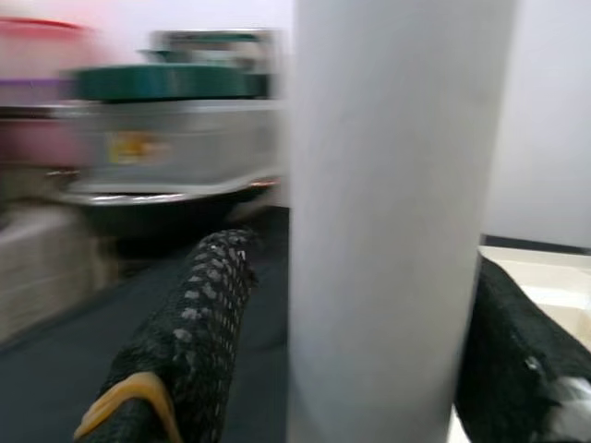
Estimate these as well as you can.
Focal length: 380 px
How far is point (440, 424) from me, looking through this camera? 7.0 centimetres
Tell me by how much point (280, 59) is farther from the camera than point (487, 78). 61.0 centimetres
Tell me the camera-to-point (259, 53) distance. 65.8 centimetres
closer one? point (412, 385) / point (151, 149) point (412, 385)
